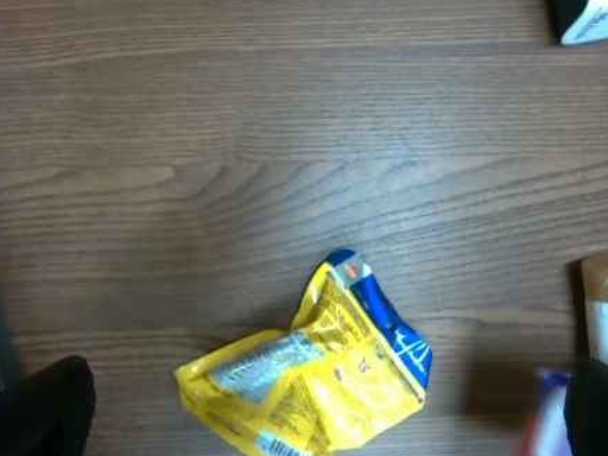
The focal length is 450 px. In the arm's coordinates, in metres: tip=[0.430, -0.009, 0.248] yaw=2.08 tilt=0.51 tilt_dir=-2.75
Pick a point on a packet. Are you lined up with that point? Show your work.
Packet: at (303, 389)
Where the gripper would land: (301, 281)
Offset right in the picture: about 0.003 m
Offset up in the picture: about -0.078 m
Picture right, in the arm's axes = (cos(yaw), sin(yaw)) = (cos(2.08), sin(2.08)) = (-0.487, 0.873)
Picture up, in the arm's axes = (-sin(yaw), cos(yaw)) = (-0.873, -0.487)
Move = offset right * picture right + offset up * picture up = 0.003 * (-0.487, 0.873) + (-0.078) * (-0.873, -0.487) = (0.067, 0.041) m
New position = tip + move = (0.430, -0.009) + (0.067, 0.041) = (0.497, 0.032) m
Length of the move = sqrt(0.067^2 + 0.041^2) = 0.079 m
Lined up (within 0.02 m)? 0.079 >= 0.02, so no
